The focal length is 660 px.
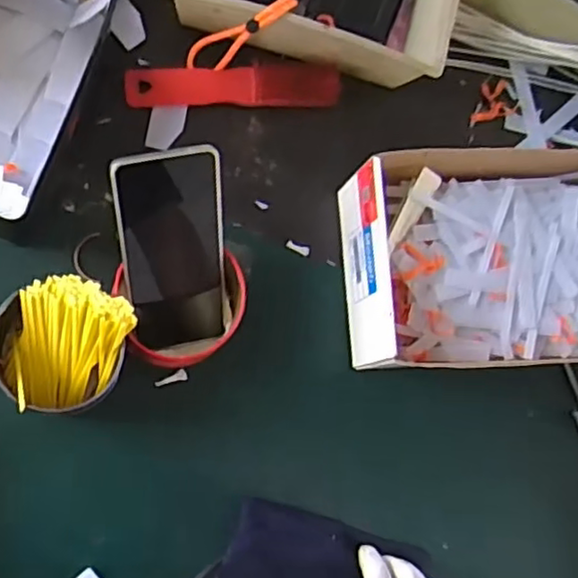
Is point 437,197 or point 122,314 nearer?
point 122,314

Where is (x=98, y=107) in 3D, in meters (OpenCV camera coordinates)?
(-0.171, -0.161, 0.586)

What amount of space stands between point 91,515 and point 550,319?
0.434 m

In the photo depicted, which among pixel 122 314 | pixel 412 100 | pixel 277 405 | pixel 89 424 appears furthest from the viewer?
pixel 412 100

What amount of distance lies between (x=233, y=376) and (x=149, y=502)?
13.3 centimetres

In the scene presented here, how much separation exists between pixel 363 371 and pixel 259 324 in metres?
0.101

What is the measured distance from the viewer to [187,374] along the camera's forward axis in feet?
1.828

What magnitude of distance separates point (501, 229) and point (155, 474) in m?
0.368

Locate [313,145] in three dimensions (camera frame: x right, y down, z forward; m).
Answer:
(0.020, -0.130, 0.631)

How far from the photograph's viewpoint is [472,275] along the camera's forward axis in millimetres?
599

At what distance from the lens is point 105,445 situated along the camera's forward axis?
1.747ft

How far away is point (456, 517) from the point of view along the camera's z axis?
59.8 centimetres

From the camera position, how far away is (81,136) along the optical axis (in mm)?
576

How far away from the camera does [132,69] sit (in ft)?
1.922

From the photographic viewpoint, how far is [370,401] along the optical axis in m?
0.593

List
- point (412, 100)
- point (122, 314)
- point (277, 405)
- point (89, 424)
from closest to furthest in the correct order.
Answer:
point (122, 314) → point (89, 424) → point (277, 405) → point (412, 100)

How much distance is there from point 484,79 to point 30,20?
1.395ft

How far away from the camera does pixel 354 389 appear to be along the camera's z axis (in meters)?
0.594

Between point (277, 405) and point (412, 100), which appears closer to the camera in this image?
point (277, 405)

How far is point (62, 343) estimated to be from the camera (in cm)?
47.3

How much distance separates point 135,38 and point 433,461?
18.19 inches

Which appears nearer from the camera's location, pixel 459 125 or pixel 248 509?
pixel 248 509

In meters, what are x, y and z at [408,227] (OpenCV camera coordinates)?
(0.098, -0.050, 0.587)
